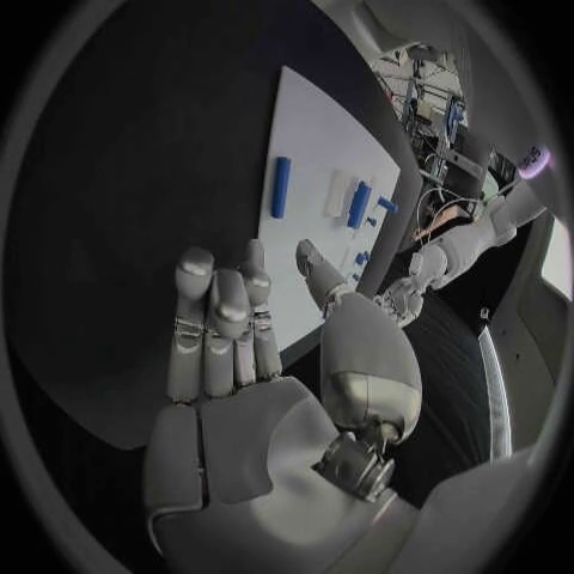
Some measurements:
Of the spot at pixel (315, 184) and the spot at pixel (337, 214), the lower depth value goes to the spot at pixel (315, 184).
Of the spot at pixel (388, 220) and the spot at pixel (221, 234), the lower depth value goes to the spot at pixel (221, 234).
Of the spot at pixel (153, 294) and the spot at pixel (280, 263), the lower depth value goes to the spot at pixel (153, 294).
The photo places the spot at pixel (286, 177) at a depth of 14.3 cm.
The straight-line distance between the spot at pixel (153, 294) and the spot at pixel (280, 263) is 15.9 cm.
